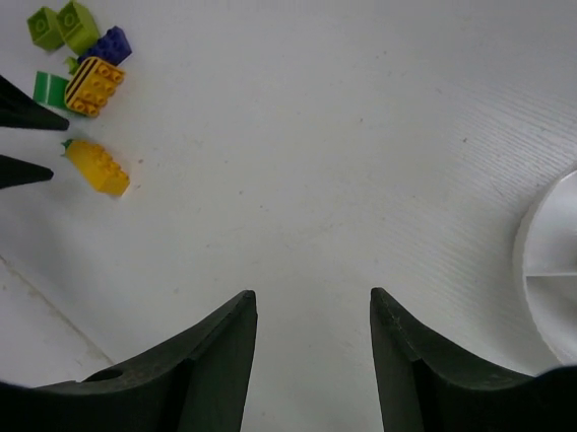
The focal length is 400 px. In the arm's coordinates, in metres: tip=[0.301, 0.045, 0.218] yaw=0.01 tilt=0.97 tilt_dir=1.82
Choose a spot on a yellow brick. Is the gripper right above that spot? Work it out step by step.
Yellow brick: at (95, 164)
Spot straight below the gripper: (397, 280)
Gap right in the image ~ -0.298 m
Gap up in the image ~ 0.119 m
Image right, in the arm's axes = (cos(yaw), sin(yaw)) = (cos(0.01), sin(0.01)) = (1.000, 0.010)
Image up, in the arm's axes = (-sin(yaw), cos(yaw)) = (-0.010, 1.000)
Move = gap right * image right + gap up * image up = -0.298 * (1.000, 0.010) + 0.119 * (-0.010, 1.000) = (-0.299, 0.116) m
Goal = tip + move = (0.301, 0.045) + (-0.299, 0.116) = (0.002, 0.161) m
Length of the move = sqrt((-0.299)**2 + 0.116**2) = 0.321 m
Lined up (within 0.02 m)? 0.321 >= 0.02, so no
